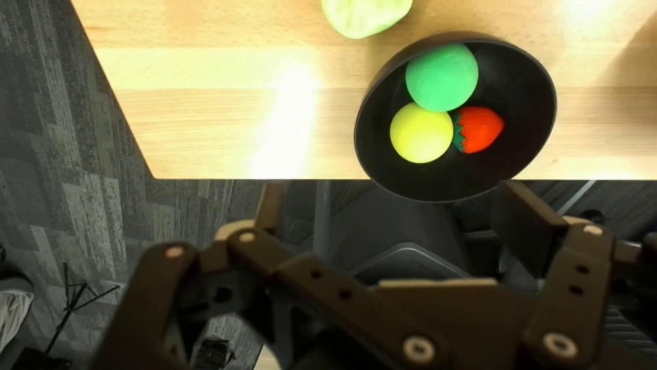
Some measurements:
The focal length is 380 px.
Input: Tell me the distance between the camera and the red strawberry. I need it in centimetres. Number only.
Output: 35.0
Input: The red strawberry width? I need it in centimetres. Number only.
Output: 4.1
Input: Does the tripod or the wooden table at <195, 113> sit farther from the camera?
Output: tripod
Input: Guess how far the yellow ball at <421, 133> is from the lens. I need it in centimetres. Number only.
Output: 33.6
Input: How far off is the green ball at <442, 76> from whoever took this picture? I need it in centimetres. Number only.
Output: 29.5
